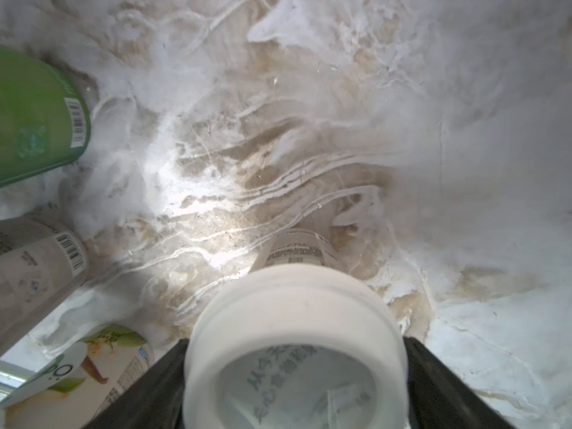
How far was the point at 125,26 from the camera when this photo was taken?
0.371 feet

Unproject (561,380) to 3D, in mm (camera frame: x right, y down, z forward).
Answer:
(195, 109, 158)

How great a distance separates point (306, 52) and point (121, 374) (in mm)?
188

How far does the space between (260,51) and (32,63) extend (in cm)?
9.5

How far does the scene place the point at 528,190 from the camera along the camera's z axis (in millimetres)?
122

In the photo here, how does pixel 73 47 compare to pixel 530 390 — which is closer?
pixel 73 47

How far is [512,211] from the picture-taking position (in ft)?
0.41

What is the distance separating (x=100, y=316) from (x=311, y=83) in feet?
0.60

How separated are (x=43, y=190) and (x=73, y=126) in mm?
47

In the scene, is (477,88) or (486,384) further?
(486,384)

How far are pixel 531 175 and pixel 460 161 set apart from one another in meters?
0.04

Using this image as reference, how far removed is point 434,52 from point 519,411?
239 mm

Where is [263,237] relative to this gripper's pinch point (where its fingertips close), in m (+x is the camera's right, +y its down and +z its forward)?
(-0.019, -0.038, 0.044)

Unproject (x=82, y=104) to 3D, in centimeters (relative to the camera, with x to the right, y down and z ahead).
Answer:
(-9.7, -4.9, 12.2)

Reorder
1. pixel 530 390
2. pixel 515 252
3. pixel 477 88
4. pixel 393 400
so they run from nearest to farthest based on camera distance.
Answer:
pixel 393 400 → pixel 477 88 → pixel 515 252 → pixel 530 390

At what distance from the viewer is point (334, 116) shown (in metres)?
0.12

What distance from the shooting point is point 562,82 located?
107 mm

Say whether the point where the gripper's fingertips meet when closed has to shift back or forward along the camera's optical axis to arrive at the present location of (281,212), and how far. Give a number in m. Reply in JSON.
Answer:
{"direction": "forward", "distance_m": 0.039}

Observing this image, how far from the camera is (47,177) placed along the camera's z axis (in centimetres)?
13.6

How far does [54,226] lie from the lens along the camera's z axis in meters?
0.14

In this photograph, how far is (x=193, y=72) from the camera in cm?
11.7

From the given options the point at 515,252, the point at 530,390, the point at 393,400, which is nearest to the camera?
the point at 393,400

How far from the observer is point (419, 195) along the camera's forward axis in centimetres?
12.7

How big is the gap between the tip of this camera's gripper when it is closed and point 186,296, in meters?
0.09

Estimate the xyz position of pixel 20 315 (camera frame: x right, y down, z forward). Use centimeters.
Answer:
(-11.4, 4.1, 11.1)

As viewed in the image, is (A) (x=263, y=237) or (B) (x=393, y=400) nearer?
(B) (x=393, y=400)

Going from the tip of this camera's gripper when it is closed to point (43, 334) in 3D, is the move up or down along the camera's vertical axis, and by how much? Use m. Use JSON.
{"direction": "down", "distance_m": 0.024}
